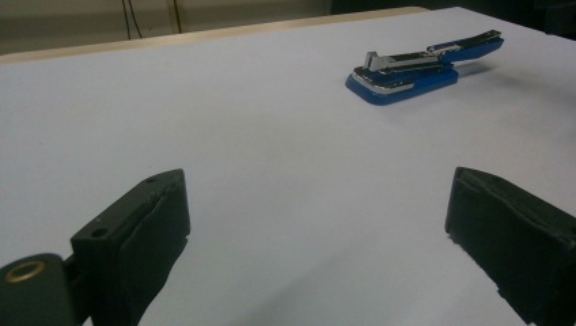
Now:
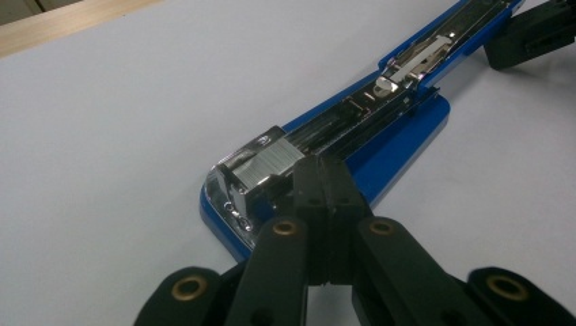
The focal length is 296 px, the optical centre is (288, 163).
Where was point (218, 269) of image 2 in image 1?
[354, 98]
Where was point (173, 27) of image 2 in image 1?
[323, 35]
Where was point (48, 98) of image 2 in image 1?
[273, 48]
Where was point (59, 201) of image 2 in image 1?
[289, 75]
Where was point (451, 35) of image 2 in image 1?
[461, 46]
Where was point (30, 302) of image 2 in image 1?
[288, 93]
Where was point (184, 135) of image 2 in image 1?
[335, 67]
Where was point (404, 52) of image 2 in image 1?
[437, 46]
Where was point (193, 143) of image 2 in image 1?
[339, 70]
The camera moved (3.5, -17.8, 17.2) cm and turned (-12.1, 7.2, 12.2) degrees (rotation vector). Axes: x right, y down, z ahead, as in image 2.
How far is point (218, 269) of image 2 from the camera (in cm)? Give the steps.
Same point in image 1: (354, 98)
Lens distortion: small
Corrected for the turn = (354, 98) rotated by (12.1, -7.2, -12.2) degrees = (297, 21)
Parallax in y = 21 - 269 = -248 px
Pixels from centre = 21 - 163 = -142 px
Depth = (focal length * move down - pixels from centre * move ahead) / parallax = (296 * (-17.8) - (-142) * 17.2) / (-248) = (-5268.8 - (-2442.4)) / (-248) = -2826.4 / (-248) = 11.4 cm
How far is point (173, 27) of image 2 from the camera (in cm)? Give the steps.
Same point in image 1: (323, 35)
Lens distortion: small
Corrected for the turn = (323, 35) rotated by (12.1, -7.2, -12.2) degrees = (249, -49)
Parallax in x = 249 - 173 = 76 px
Pixels from centre = 249 - 288 = -39 px
Depth = (focal length * move right - pixels from centre * move ahead) / parallax = (296 * 3.5 - (-39) * 17.2) / 76 = (1036 - (-670.8)) / 76 = 1706.8 / 76 = 22.5 cm
